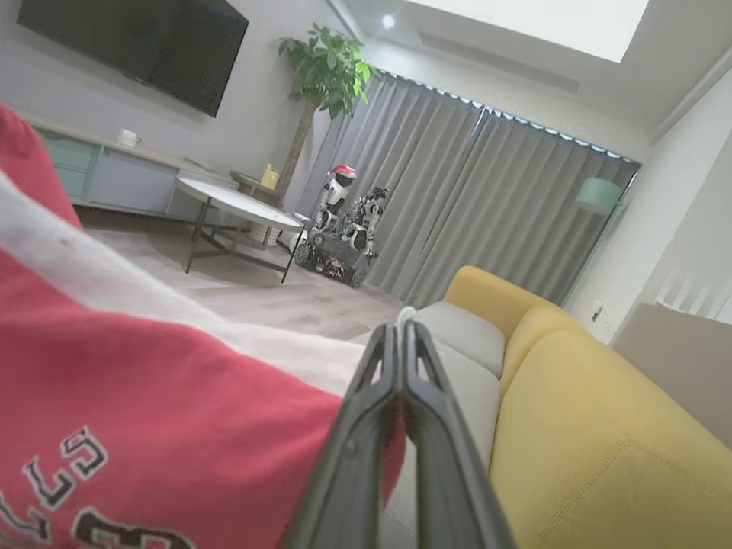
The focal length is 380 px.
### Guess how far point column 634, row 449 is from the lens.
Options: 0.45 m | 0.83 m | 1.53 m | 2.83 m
0.45 m

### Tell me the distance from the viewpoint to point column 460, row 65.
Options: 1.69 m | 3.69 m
3.69 m

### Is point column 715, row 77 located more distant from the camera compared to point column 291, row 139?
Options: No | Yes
No

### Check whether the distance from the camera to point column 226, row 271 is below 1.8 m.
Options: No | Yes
No

